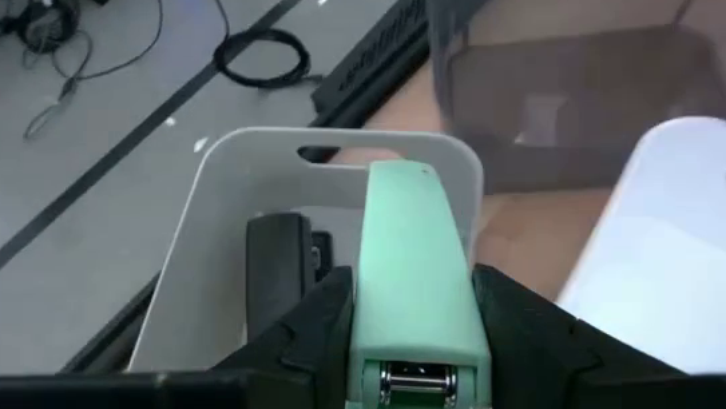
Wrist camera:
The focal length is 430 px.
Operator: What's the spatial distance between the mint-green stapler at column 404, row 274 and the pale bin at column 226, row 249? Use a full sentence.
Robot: A string stretched from the mint-green stapler at column 404, row 274 to the pale bin at column 226, row 249 would measure 0.142 meters.
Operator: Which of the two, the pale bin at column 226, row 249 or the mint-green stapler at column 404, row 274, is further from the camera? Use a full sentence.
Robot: Ranking the pale bin at column 226, row 249 and the mint-green stapler at column 404, row 274 by depth, the farther comes out as the pale bin.
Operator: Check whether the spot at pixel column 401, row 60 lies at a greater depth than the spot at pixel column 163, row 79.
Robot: No
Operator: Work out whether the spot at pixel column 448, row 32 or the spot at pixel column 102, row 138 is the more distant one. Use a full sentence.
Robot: Between the spot at pixel column 448, row 32 and the spot at pixel column 102, row 138, the greater distance from the camera belongs to the spot at pixel column 102, row 138.
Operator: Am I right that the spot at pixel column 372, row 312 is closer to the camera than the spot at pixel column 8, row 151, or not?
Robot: Yes
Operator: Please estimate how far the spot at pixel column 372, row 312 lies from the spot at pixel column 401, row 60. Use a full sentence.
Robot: The real-world distance between the spot at pixel column 372, row 312 and the spot at pixel column 401, row 60 is approximately 0.254 meters.
